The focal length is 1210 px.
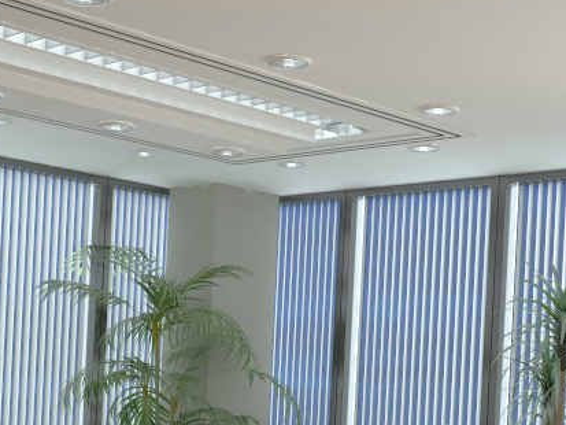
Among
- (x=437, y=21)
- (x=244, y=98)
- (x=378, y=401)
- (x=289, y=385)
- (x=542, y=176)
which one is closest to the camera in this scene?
(x=437, y=21)

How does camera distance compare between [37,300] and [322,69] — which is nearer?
[322,69]

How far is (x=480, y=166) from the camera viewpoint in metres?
9.25

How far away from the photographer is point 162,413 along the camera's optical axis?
9974 mm

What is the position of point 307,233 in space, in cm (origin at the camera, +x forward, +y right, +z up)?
(1097, 22, -20)

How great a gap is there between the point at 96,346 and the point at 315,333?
6.45 feet

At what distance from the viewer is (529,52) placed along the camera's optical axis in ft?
20.1

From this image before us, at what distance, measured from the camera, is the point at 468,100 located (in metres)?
7.18

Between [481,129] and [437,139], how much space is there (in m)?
0.39

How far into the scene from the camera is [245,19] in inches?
226

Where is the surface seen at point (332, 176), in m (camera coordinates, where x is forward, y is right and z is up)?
(9.93, 0.39, 0.28)

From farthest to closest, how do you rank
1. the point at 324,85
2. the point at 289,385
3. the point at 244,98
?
the point at 289,385
the point at 244,98
the point at 324,85

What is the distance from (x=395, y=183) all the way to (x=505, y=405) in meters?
2.04

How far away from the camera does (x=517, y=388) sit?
30.8 ft

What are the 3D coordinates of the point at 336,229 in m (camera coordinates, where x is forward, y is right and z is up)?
(10.84, 0.47, -0.16)

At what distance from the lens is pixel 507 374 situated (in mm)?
9467

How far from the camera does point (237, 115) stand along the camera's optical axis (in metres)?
7.53

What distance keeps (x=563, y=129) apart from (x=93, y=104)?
9.82 ft

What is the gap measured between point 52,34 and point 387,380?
5.11 m

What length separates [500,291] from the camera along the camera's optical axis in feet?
31.0

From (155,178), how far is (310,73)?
3966mm

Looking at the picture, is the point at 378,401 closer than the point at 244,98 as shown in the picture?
No

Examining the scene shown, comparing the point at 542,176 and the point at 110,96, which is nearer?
the point at 110,96
